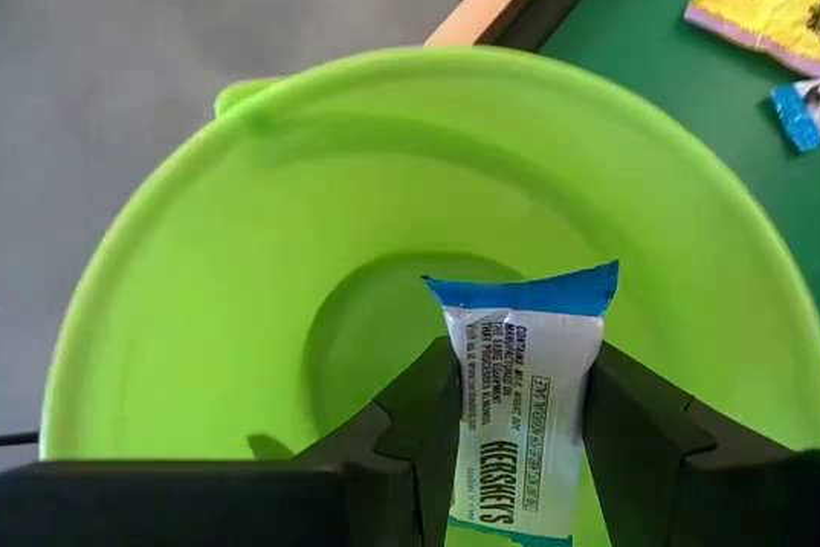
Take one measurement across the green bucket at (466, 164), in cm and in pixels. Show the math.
Actual size: about 13.4 cm
Opposite edges: (93, 257), (783, 245)
Apparent size = sqrt((783 - 93)^2 + (257 - 245)^2) = 690 px
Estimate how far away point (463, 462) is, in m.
0.10
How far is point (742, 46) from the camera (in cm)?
24.0
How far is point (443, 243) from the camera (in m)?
0.19
